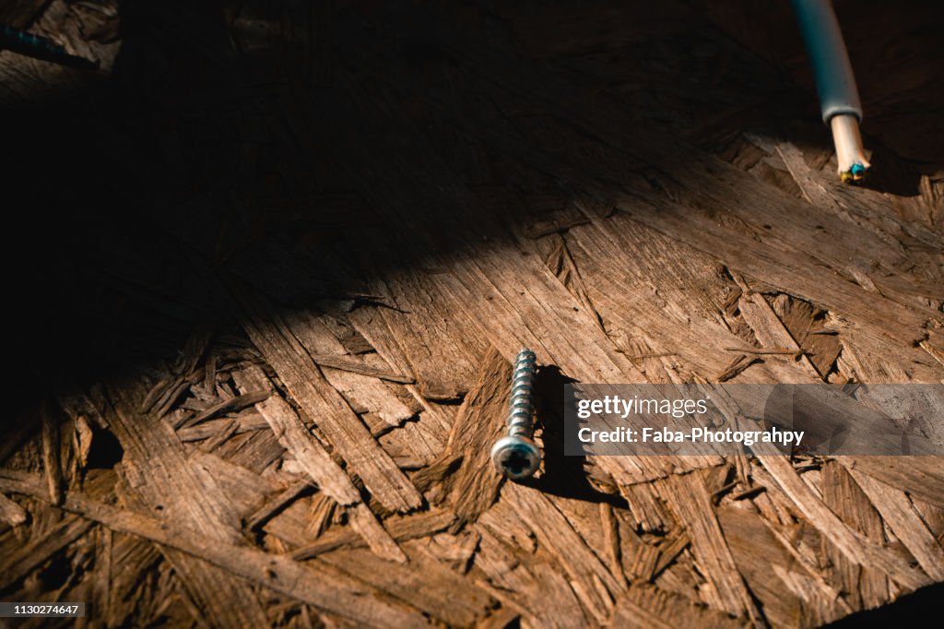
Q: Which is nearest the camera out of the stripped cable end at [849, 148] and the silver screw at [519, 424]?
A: silver screw
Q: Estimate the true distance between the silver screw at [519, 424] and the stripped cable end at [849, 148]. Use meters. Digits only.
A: 0.113
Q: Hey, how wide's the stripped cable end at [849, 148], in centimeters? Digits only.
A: 0.6
